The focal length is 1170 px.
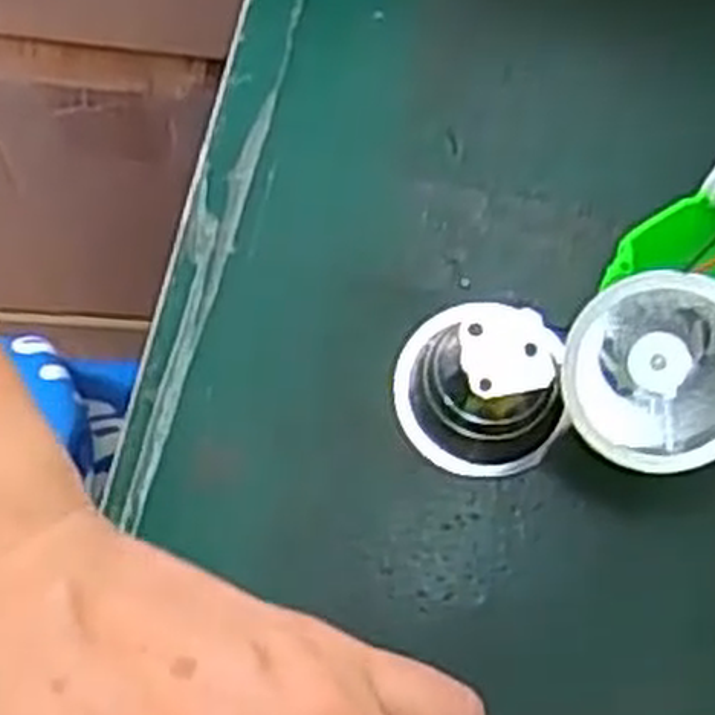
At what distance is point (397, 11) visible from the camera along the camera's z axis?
0.335 meters

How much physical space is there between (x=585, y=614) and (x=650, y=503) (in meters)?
0.032

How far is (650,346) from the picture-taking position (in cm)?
28.6

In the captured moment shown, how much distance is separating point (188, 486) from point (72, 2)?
32.8cm

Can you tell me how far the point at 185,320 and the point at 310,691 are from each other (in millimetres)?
126

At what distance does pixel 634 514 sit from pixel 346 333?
0.276 feet

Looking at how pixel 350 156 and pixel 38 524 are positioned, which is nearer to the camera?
pixel 38 524

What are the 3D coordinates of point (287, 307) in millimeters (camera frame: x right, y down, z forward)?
(-18, -12, 300)

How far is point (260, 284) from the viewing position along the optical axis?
303mm

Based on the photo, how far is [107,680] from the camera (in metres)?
0.188

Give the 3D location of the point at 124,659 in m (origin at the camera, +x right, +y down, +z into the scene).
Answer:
(-0.039, 0.051, 0.193)

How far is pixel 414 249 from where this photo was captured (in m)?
0.307

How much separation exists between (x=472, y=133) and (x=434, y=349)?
69 mm

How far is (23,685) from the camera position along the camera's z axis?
184 mm

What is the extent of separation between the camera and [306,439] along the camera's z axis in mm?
287

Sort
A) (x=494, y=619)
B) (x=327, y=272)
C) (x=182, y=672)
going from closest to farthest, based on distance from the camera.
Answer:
(x=182, y=672)
(x=494, y=619)
(x=327, y=272)

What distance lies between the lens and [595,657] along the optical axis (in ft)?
0.895

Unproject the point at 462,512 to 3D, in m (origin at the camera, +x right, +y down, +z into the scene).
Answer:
(0.025, 0.038, 0.282)

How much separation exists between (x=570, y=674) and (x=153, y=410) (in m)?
0.120

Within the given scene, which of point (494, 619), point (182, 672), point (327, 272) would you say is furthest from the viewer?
point (327, 272)

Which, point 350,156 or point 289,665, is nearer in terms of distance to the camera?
point 289,665

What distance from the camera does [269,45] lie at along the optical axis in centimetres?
32.9

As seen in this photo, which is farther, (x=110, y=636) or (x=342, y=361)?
(x=342, y=361)
